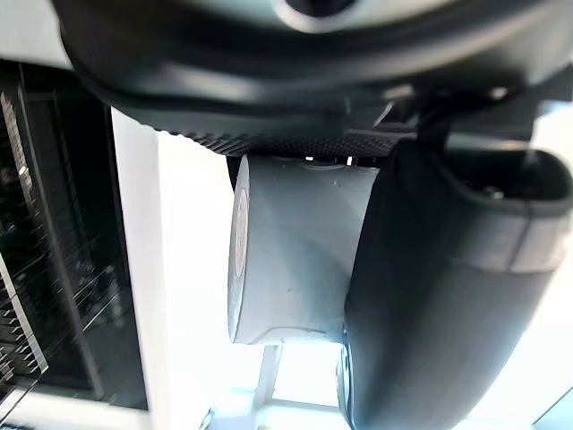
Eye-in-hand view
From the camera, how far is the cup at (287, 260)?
0.079 m
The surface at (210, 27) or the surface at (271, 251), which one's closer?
The surface at (210, 27)
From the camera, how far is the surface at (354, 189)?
0.091 m
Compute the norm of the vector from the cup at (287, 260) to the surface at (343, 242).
0.018 m
